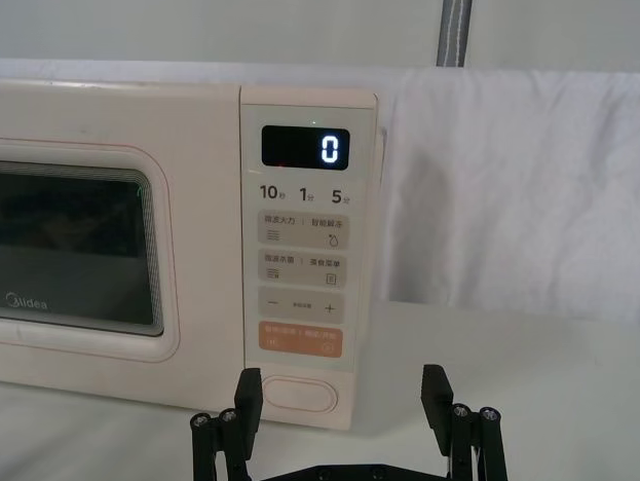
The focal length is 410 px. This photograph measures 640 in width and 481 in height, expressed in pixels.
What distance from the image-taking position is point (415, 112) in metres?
0.54

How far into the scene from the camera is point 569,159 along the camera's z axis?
0.52 meters

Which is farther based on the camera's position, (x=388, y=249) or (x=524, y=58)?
(x=524, y=58)

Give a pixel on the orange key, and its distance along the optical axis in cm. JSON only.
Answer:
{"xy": [302, 338], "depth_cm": 27.4}

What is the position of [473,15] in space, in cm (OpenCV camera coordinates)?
(24.6, -36.1, 64.6)

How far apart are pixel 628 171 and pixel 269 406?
1.741 ft

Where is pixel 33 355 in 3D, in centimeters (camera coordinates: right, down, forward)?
(-22.5, 9.0, 31.5)

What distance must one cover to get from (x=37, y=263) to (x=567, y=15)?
77.0 cm

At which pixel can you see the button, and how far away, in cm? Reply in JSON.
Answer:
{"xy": [297, 395], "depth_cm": 29.0}

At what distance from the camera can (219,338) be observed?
285 mm

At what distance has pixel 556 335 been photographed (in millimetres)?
463

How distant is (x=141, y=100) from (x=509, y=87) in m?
0.45

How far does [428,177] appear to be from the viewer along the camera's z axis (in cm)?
56.1

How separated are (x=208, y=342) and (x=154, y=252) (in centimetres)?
7.4

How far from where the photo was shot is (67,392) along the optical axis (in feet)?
1.10

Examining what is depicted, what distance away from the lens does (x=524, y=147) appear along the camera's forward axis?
0.53 metres

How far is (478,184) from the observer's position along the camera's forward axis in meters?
0.55

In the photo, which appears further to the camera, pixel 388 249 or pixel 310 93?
pixel 388 249

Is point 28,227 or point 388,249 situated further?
point 388,249
